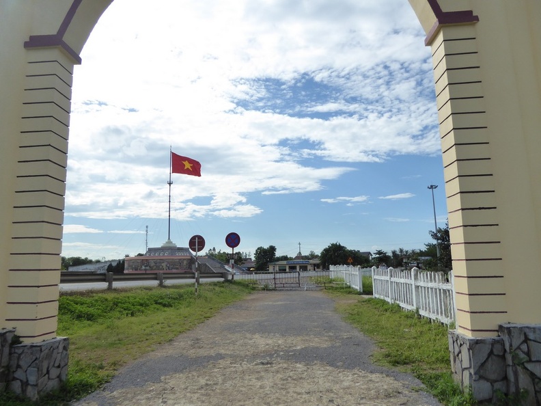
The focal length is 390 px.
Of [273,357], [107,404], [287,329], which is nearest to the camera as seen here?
[107,404]

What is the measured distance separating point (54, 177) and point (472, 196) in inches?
200

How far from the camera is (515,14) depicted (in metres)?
4.72

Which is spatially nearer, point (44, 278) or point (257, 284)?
point (44, 278)

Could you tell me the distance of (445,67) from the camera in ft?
15.5

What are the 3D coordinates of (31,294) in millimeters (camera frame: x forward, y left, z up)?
(4633, 2826, -1084)

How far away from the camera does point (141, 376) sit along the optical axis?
520 cm

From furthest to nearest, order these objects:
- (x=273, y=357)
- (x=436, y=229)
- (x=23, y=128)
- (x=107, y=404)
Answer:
(x=436, y=229)
(x=273, y=357)
(x=23, y=128)
(x=107, y=404)

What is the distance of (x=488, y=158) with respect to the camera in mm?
4445

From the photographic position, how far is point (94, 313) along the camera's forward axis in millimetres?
9500

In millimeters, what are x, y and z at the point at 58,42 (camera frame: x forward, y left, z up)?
(5164, 2791, 2108)

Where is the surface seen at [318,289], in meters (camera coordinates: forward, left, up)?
(21.08, -2.59, -4.64)

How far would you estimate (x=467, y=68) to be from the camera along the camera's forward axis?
183 inches

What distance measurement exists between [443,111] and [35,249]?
206 inches

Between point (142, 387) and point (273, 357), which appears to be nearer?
point (142, 387)

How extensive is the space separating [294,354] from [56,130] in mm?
4694

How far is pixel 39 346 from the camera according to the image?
4477 mm

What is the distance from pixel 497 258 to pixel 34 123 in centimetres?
578

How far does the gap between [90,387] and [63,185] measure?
8.49 feet

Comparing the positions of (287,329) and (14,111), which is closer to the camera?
(14,111)

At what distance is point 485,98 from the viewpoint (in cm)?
457

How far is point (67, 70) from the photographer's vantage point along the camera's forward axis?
546 centimetres

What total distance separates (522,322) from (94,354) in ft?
20.0
